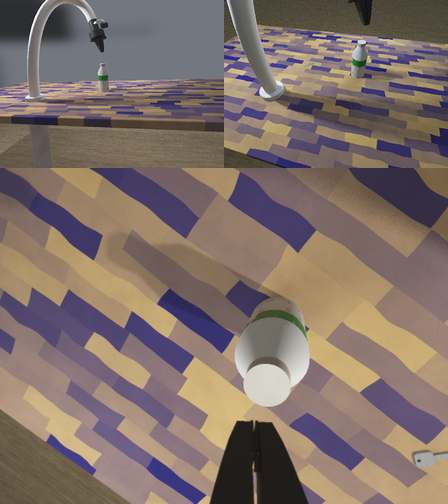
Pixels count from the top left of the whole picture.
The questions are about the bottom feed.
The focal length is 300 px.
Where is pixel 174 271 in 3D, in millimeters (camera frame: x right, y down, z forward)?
(-57, -74, 347)

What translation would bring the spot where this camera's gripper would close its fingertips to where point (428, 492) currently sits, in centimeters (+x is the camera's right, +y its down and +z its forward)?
(23.3, 14.8, 23.2)

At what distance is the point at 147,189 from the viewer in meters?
0.33

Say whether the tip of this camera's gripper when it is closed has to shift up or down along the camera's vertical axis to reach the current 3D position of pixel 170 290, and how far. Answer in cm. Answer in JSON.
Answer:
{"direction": "up", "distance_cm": 9.4}

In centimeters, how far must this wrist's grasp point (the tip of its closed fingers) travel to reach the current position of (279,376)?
6.3

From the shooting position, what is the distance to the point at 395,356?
0.33m

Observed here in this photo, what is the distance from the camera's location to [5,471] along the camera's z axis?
1.62m

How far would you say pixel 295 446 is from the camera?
0.38 m

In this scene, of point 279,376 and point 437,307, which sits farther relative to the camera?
point 437,307

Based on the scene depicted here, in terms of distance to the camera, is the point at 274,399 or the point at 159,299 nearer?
the point at 274,399

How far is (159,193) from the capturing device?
0.33m

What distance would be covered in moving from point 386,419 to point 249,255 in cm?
24.3

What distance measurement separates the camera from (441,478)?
1.165ft

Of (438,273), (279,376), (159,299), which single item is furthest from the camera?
(159,299)

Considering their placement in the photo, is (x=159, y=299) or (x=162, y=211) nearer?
(x=162, y=211)

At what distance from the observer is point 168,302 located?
36.0 cm

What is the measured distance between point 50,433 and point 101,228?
32.2cm

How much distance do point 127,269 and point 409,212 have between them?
0.30 m

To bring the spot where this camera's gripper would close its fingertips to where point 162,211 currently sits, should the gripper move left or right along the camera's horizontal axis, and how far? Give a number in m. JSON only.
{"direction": "left", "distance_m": 0.080}

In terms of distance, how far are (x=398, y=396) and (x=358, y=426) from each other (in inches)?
2.22

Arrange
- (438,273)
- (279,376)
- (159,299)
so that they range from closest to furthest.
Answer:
(279,376) → (438,273) → (159,299)

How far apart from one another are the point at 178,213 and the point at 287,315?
0.17 meters

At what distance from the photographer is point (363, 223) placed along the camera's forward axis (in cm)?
29.4

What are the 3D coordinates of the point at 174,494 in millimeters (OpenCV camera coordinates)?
(-73, 236, 449)

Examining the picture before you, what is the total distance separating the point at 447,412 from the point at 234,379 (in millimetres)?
237

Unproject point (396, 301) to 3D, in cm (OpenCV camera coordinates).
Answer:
(17.6, -3.5, 30.8)

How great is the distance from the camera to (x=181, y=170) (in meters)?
0.31
